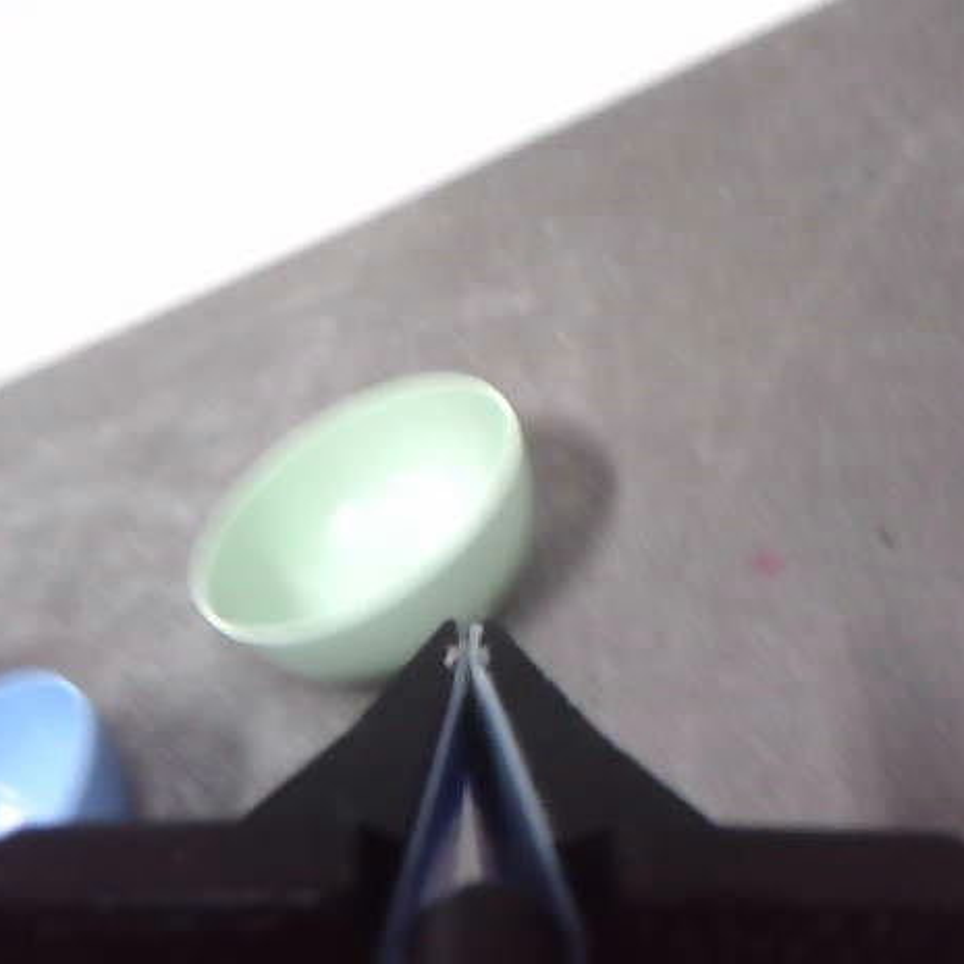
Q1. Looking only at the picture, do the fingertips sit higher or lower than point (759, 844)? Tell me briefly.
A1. In the picture, the fingertips appear higher than point (759, 844).

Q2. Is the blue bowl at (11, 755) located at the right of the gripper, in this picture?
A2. No

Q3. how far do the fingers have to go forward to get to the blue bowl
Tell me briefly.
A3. Close to 188 mm.

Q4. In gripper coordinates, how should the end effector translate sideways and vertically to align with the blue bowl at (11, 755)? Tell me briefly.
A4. It's 179 mm to the left and 169 mm down.

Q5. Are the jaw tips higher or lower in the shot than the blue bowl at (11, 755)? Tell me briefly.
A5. In the shot, the jaw tips appear higher than the blue bowl at (11, 755).

